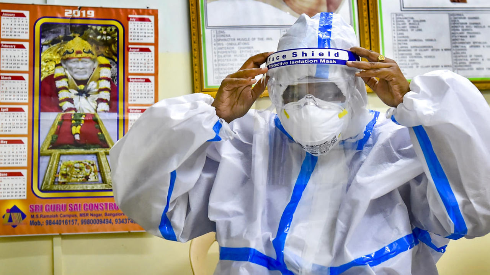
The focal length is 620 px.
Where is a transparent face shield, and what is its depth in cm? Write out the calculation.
Location: (311, 78)
Endpoints: (269, 78), (354, 76)
Span in pixels = sqrt((354 - 269)^2 + (78 - 76)^2) = 85 px
True span: about 18.0 cm
Distance from the camera = focal length * true span / span in pixels = 620 * 18.0 / 85 = 131.3 cm
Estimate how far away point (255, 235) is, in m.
1.291
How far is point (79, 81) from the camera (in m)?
1.909
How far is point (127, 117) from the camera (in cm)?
192.3
